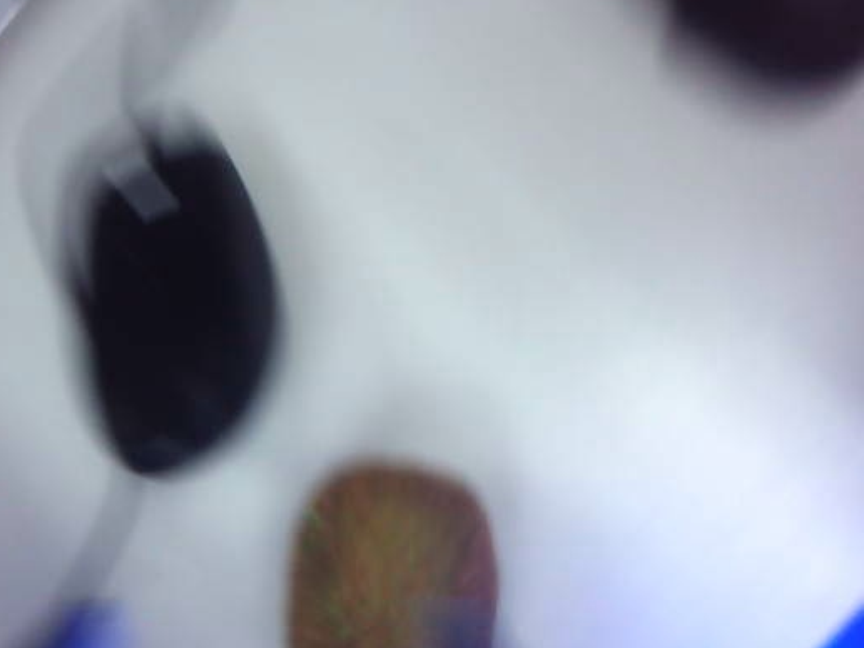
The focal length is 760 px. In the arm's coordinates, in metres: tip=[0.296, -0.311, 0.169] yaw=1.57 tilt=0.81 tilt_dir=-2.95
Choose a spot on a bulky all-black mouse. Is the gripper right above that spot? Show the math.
Bulky all-black mouse: at (174, 289)
Where the gripper would land: (379, 570)
Error right in the picture ≈ -0.060 m
Error up in the picture ≈ 0.074 m
Picture right, in the arm's axes = (cos(yaw), sin(yaw)) = (cos(1.57), sin(1.57)) = (0.001, 1.000)
Picture up, in the arm's axes = (-sin(yaw), cos(yaw)) = (-1.000, 0.001)
Move = error right · picture right + error up · picture up = -0.060 · (0.001, 1.000) + 0.074 · (-1.000, 0.001) = (-0.074, -0.060) m
Goal = tip + move = (0.296, -0.311) + (-0.074, -0.060) = (0.222, -0.371) m
Distance to move = √((-0.074)² + (-0.060)²) = 0.095 m
Lined up (within 0.02 m)? 0.095 ≥ 0.02, so no
